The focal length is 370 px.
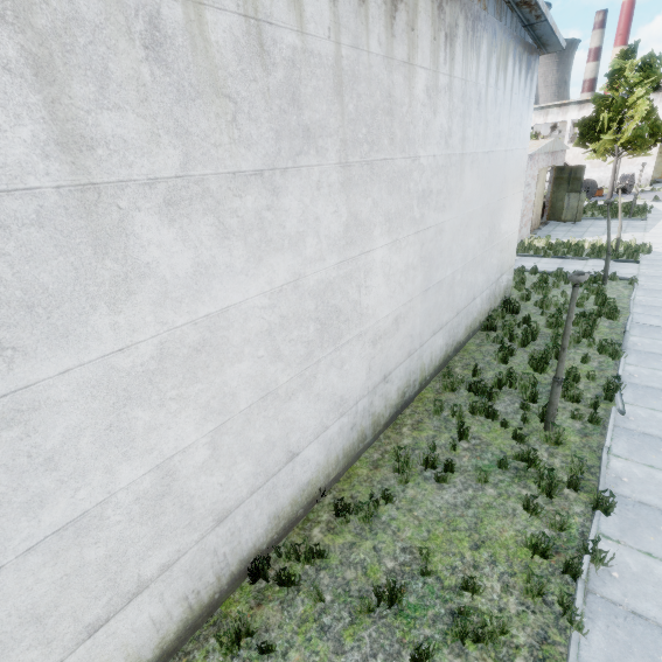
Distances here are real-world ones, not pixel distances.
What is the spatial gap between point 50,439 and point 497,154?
11.7 m

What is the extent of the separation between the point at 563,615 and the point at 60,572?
5.60 m

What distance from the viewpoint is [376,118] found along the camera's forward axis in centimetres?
575

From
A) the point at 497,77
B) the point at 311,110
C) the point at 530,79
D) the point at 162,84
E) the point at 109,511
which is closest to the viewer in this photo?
the point at 162,84

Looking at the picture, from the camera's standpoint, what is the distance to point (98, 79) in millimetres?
2857

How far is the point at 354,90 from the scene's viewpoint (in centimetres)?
523

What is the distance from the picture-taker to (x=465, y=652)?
432 cm

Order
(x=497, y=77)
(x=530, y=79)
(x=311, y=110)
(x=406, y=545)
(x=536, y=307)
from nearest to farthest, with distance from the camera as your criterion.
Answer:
(x=311, y=110)
(x=406, y=545)
(x=497, y=77)
(x=530, y=79)
(x=536, y=307)

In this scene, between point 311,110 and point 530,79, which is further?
point 530,79

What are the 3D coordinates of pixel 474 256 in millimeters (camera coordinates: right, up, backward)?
(4021, 2085, -10594)

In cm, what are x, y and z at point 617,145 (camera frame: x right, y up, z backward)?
(2333, 1512, -3116)

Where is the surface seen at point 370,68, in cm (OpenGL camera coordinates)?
(56, 375, -542)

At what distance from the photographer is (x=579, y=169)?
26.0 m

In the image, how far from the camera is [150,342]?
354 centimetres

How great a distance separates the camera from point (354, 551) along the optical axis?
5.56 m

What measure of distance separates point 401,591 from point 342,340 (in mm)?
3578

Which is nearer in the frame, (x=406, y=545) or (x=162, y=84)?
(x=162, y=84)

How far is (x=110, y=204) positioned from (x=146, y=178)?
0.41 m

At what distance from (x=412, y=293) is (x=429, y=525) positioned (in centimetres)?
436

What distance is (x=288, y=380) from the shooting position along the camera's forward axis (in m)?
5.25

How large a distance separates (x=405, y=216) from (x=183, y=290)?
15.4ft

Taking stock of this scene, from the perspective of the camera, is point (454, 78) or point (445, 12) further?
point (454, 78)

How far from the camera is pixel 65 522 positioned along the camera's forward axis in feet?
10.6
